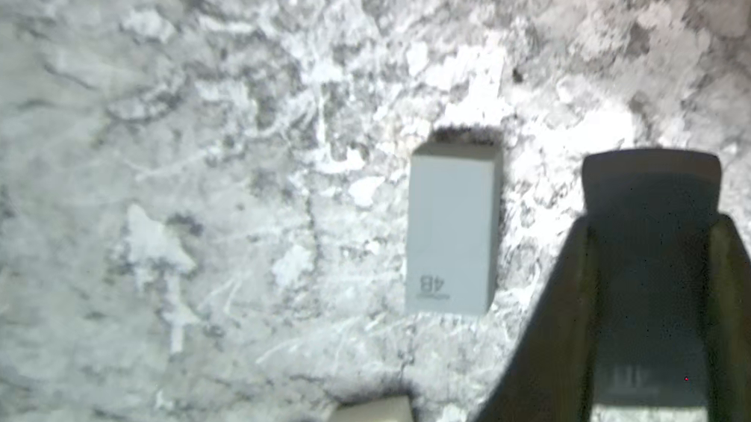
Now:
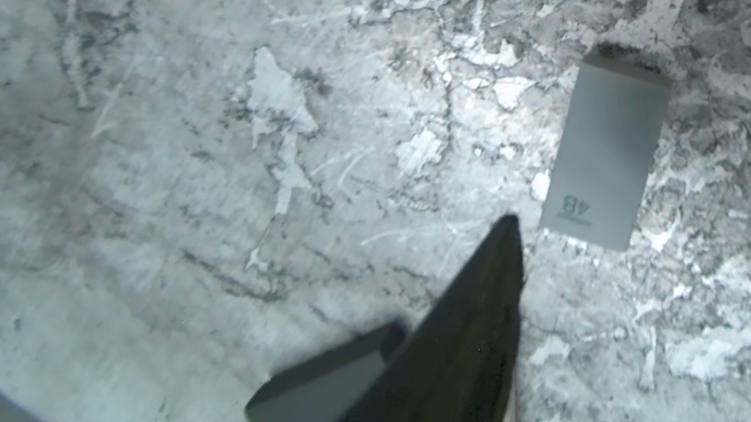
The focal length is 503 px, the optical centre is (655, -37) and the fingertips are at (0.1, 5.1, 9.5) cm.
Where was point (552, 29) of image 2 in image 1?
[390, 127]
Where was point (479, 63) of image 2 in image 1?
[331, 173]
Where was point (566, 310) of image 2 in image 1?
[456, 378]
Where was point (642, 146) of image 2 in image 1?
[482, 215]
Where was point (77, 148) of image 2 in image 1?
out of view
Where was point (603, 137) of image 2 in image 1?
[446, 216]
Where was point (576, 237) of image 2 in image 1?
[446, 311]
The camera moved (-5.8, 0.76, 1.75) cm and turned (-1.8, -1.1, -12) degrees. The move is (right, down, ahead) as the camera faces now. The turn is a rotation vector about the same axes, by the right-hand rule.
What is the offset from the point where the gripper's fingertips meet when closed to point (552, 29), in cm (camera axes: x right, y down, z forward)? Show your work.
In image 1: (390, 127)
Lens distortion: small
With the camera's turn undone = (390, 127) rotated by (1.8, 1.1, 12) degrees = (378, 52)
Disparity in x = 378 - 552 = -174 px
Pixels from centre = 378 - 655 = -277 px
Depth = (focal length · move right - pixels from centre · move ahead) / disparity = (503 · (-5.8) - (-277) · 1.75) / (-174) = (-2917.4 - (-484.75)) / (-174) = -2432.65 / (-174) = 14.0 cm
Right of the camera = (x - centre x) · depth / focal length = (552 - 655) · 14.0 / 503 = -2.9 cm
Down from the camera = (y - centre y) · depth / focal length = (29 - (-37)) · 14.0 / 503 = 1.8 cm
From the fingertips = (right, down, depth) - fingertips = (-2.9, 1.8, 14.0) - (0.1, 5.1, 9.5) = (-3.0, -3.3, 4.5) cm
Between the fingers? no
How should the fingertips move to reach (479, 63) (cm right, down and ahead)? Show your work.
In image 1: (331, 173)
Lens distortion: small
With the camera's turn undone = (331, 173) rotated by (1.8, 1.1, 12) degrees = (314, 83)
Disparity in x = 314 - 479 = -165 px
Pixels from centre = 314 - 655 = -341 px
Depth = (focal length · move right - pixels from centre · move ahead) / disparity = (503 · (-5.8) - (-341) · 1.75) / (-165) = (-2917.4 - (-596.75)) / (-165) = -2320.65 / (-165) = 14.1 cm
Right of the camera ≈ -4.9 cm
Down from the camera ≈ 2.6 cm
From the fingertips = (right, down, depth) - fingertips = (-4.9, 2.6, 14.1) - (0.1, 5.1, 9.5) = (-5.0, -2.5, 4.6) cm
Between the fingers? no
